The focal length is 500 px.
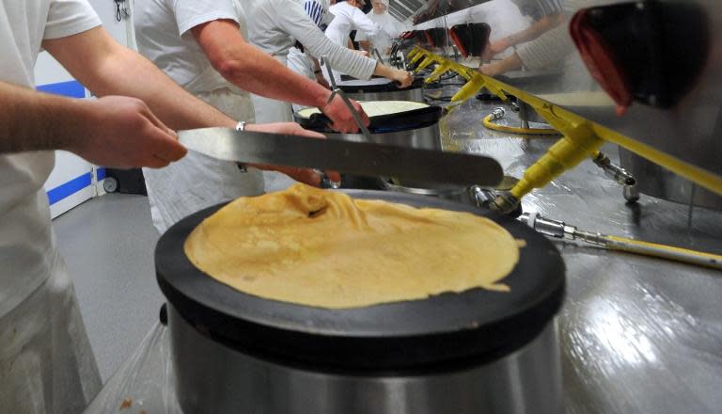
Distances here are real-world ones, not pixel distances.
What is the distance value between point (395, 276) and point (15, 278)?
0.73 meters

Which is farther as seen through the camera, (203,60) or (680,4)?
(203,60)

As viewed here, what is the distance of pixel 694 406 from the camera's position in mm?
645

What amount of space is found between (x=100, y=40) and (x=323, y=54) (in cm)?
148

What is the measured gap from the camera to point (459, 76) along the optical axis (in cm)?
413

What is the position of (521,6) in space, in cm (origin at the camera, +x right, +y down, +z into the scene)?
(37, -46, 115)

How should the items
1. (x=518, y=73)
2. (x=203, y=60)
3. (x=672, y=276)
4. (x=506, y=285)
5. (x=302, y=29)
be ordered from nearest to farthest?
(x=506, y=285) → (x=672, y=276) → (x=518, y=73) → (x=203, y=60) → (x=302, y=29)

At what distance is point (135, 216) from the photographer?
385 centimetres

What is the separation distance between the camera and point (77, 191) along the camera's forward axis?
165 inches

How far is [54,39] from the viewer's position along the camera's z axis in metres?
1.10

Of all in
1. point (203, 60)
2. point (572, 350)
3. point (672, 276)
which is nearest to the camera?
point (572, 350)

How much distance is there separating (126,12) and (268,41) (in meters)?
2.52

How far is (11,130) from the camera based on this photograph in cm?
67

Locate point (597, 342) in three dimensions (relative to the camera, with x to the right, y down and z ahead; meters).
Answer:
(0.37, 0.21, 0.79)

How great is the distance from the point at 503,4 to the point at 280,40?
5.48 ft

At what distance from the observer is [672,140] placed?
579mm

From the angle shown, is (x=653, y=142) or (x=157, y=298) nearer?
(x=653, y=142)

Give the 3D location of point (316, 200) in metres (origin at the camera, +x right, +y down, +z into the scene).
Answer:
(-0.07, -0.01, 0.82)

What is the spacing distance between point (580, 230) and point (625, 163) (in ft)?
1.08

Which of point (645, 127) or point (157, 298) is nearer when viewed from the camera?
point (645, 127)

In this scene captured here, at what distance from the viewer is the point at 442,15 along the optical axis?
2535 mm

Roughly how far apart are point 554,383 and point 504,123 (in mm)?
1920

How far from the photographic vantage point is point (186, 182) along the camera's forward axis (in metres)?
1.68
